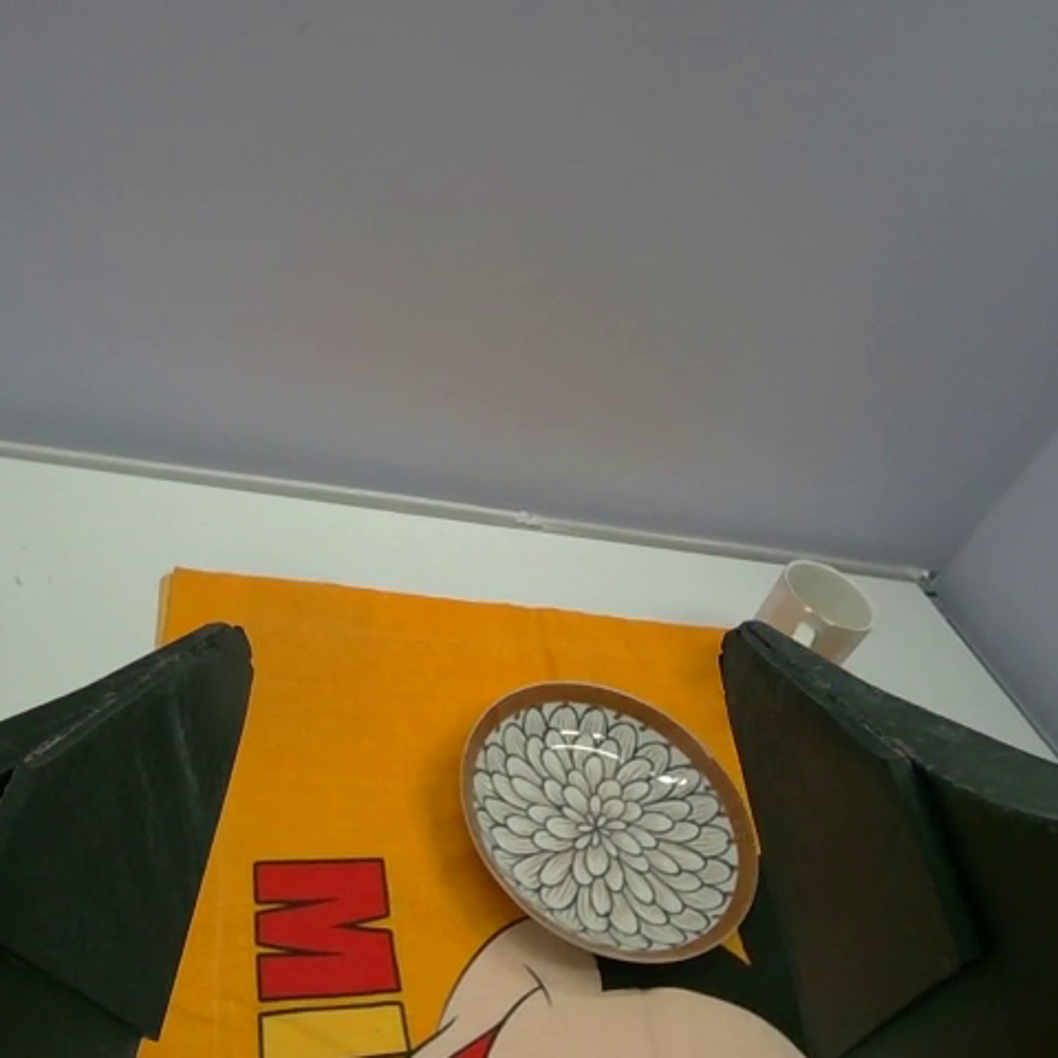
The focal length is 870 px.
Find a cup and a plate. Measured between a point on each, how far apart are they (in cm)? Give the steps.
Cup: at (814, 605), depth ≈ 71.4 cm
Plate: at (605, 816), depth ≈ 57.8 cm
Offset in the image plane ≈ 22.9 cm
Depth offset = 71.4 − 57.8 = 13.6 cm
Straight-line distance = √(offset in the image plane² + depth offset²) = √(22.9² + 13.6²) = 26.6 cm
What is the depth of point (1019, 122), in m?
0.691
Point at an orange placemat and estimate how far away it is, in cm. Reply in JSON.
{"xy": [349, 902], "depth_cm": 47.8}
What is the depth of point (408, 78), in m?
0.582
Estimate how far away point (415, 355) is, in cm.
71.9
